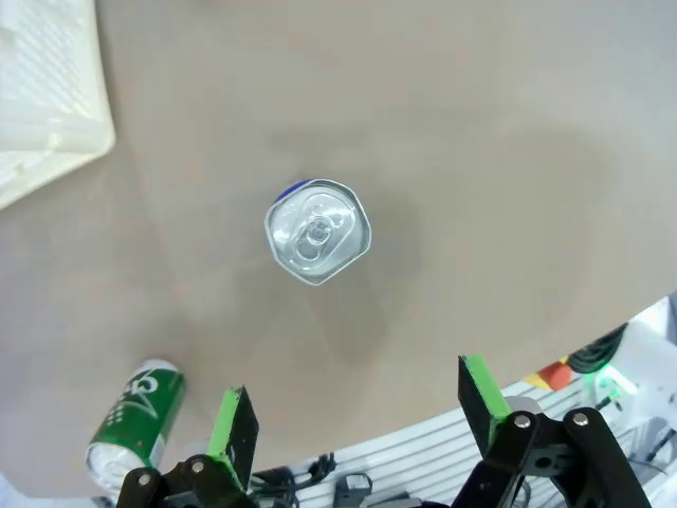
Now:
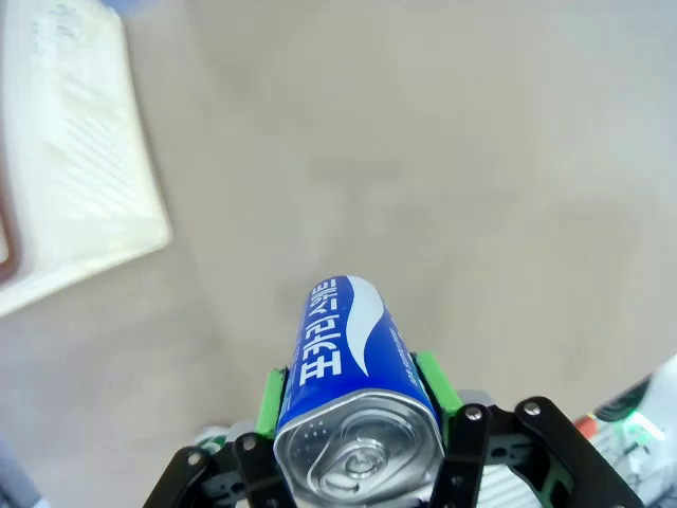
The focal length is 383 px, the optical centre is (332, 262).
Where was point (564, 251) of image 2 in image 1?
[540, 180]
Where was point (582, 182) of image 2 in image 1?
[559, 113]
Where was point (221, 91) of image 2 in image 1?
out of view
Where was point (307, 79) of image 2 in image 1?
out of view
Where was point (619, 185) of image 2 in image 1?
[596, 122]
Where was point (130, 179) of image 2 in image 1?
[79, 80]
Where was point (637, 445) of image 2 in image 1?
[609, 400]
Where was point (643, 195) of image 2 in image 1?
[620, 137]
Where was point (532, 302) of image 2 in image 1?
[507, 230]
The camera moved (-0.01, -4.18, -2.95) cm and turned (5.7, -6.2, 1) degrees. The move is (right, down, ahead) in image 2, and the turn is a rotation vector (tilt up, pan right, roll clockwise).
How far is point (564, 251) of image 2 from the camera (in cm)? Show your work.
Match in image 1: (540, 180)
Lens distortion: too large to triangulate
Estimated depth ≈ 35.5 cm
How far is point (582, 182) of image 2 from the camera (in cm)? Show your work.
Match in image 1: (559, 113)
Lens distortion: too large to triangulate
Estimated depth ≈ 34.8 cm
